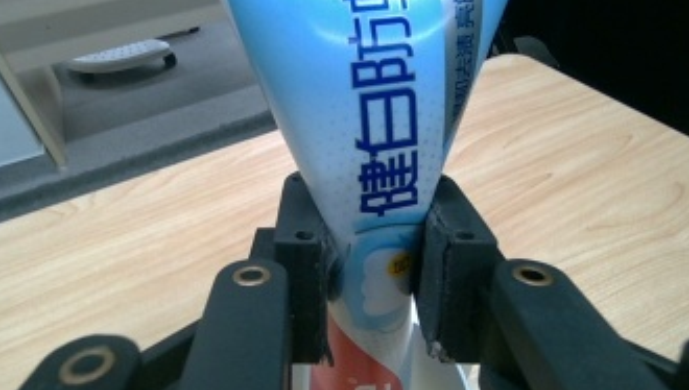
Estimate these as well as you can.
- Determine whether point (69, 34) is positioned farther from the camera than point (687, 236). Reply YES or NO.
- YES
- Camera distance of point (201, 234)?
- About 0.351 m.
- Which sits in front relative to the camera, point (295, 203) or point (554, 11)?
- The nearer one is point (295, 203).
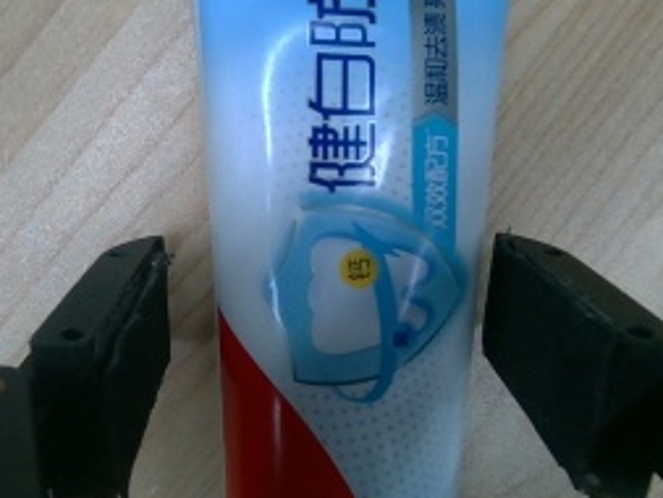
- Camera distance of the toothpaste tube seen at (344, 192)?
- About 0.086 m.
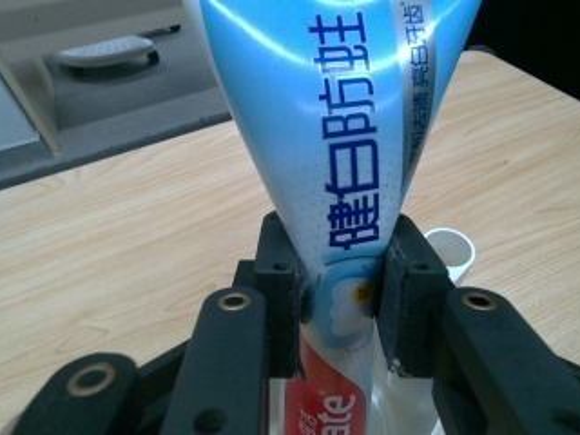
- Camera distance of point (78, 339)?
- About 0.254 m.
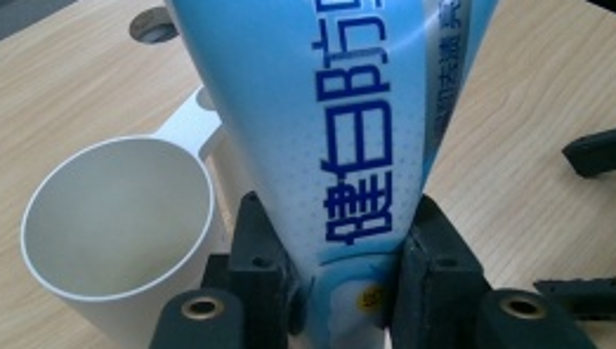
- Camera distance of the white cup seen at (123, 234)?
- About 0.235 m.
